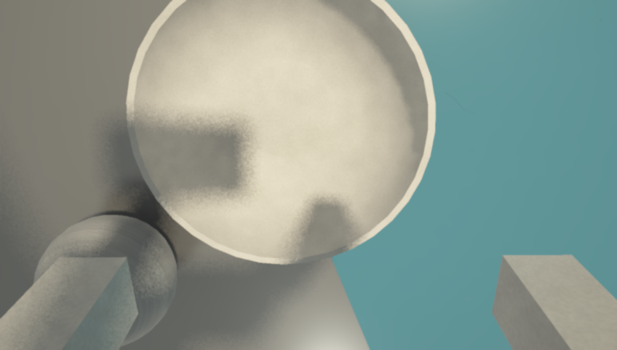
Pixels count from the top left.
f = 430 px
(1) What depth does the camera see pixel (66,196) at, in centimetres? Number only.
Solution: 24.5
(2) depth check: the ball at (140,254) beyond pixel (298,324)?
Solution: No.
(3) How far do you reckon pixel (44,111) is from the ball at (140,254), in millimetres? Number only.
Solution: 95
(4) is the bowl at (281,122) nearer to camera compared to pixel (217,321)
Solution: Yes.
